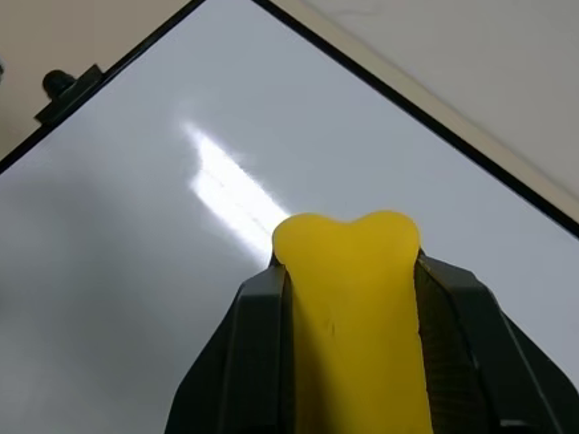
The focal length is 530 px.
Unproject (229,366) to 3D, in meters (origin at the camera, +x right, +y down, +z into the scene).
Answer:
(-0.008, 0.020, 0.069)

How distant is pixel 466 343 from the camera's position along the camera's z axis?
0.223ft

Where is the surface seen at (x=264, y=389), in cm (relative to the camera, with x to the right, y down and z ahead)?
(-0.3, 2.2, 6.5)

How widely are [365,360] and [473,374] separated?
0.03 m

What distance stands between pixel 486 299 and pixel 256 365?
1.43 inches

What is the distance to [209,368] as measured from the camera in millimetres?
71

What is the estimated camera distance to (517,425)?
0.195 feet

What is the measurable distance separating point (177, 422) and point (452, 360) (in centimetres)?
3.8

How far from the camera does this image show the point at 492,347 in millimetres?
68

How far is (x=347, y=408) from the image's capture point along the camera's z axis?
8.8 cm

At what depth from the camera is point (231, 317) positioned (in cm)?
8.3

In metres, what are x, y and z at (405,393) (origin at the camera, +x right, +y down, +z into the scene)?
(0.020, 0.030, 0.088)

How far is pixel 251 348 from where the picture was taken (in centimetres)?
7.2

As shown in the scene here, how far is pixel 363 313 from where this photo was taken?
0.09 metres

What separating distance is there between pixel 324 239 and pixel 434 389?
35mm

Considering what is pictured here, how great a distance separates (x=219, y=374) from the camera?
69 millimetres
